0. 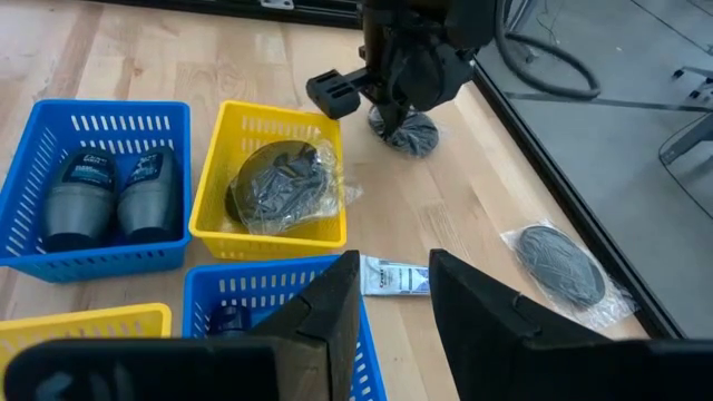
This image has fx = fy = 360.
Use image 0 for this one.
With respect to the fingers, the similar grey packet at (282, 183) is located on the left.
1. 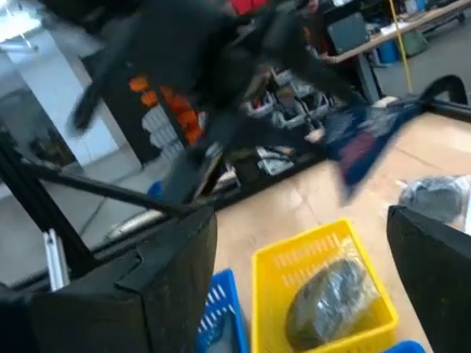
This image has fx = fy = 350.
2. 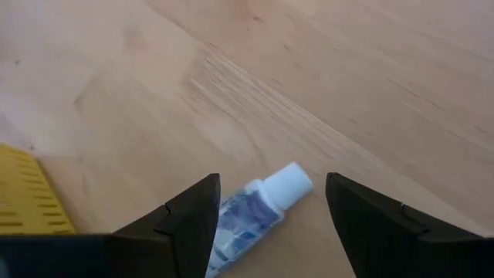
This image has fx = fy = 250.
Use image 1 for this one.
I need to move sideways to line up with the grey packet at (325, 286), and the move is 43 mm right.
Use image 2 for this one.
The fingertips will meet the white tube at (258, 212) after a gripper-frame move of 6 mm left, 13 mm down and 3 mm back.
